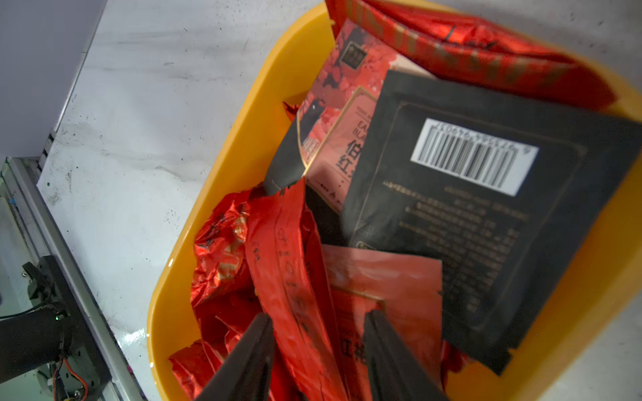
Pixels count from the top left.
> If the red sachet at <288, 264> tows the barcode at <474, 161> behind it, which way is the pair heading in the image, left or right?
left
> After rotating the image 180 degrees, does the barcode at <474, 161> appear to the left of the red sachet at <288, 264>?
yes
